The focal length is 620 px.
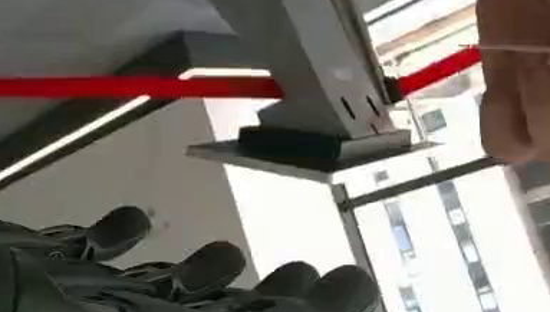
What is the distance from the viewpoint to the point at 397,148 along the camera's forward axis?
1196 mm

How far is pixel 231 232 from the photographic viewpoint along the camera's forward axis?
2826mm

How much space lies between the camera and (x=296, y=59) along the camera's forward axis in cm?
115.6

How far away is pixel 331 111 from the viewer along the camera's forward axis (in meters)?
1.122

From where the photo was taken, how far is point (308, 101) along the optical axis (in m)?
1.147

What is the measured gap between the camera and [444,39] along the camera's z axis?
11.308 feet
